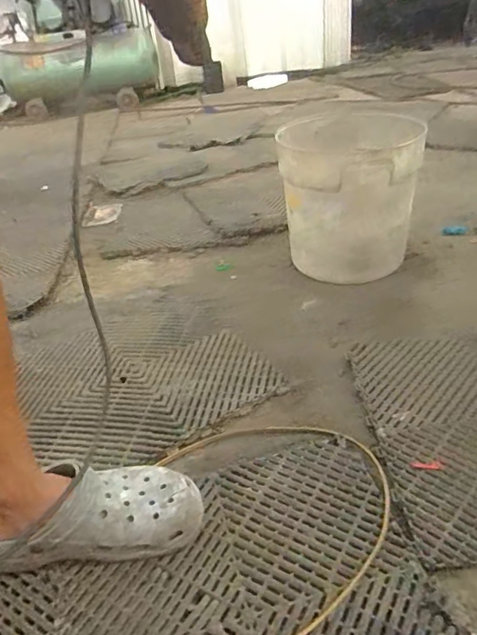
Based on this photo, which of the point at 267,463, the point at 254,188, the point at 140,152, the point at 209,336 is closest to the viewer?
the point at 267,463

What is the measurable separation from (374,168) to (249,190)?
2.857 ft

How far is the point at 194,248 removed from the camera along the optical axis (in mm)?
1355

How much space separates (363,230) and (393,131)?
24.7 cm

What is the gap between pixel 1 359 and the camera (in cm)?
49.4

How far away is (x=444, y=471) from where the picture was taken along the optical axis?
2.118 feet

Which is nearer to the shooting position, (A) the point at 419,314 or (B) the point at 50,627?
(B) the point at 50,627

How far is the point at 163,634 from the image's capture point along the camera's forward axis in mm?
518

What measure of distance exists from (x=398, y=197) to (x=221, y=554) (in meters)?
0.773

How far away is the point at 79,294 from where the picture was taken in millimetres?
1200

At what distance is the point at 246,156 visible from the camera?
6.577 feet

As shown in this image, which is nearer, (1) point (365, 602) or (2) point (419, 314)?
(1) point (365, 602)

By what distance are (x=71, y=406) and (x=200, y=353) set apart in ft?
0.787

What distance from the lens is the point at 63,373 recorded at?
36.77 inches

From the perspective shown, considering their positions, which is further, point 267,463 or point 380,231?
point 380,231

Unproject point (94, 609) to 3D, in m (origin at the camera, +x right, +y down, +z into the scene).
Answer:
(-0.162, 0.328, 0.552)

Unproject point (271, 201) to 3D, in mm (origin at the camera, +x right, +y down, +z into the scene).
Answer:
(114, -401, 1694)

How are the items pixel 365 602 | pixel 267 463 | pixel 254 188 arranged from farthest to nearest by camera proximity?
pixel 254 188, pixel 267 463, pixel 365 602

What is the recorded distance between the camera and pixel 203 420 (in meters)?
0.774

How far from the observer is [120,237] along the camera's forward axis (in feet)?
4.747

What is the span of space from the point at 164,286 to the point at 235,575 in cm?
75.0

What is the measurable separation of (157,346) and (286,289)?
1.234ft

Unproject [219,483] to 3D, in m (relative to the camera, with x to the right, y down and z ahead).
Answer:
(-0.027, 0.228, 0.672)
